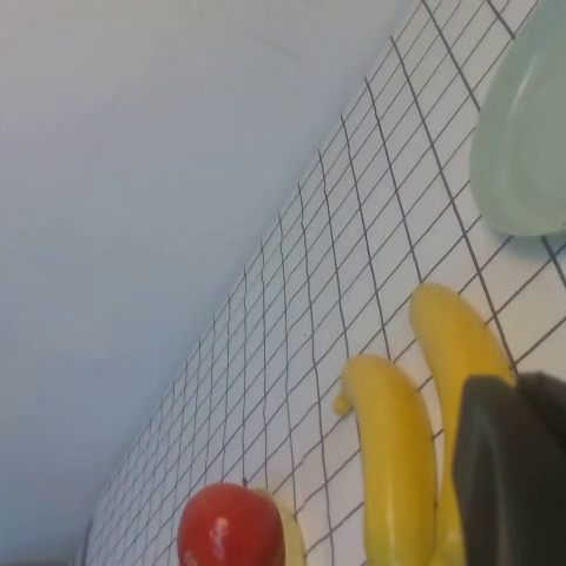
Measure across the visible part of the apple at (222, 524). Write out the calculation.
Real span ≈ 7.6 cm
Edges: (181, 524), (281, 524)
Span in the image = 281 - 181 = 100 px
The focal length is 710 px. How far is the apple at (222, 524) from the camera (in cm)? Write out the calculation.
Depth = focal length × real span / span in the image = 710 × 7.6 / 100 = 54.0 cm
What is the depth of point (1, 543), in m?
1.293
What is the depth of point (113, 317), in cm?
103.8
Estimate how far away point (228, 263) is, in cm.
100.4
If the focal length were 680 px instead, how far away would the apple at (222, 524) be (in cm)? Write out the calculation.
Depth = focal length × real span / span in the image = 680 × 7.6 / 100 = 51.7 cm
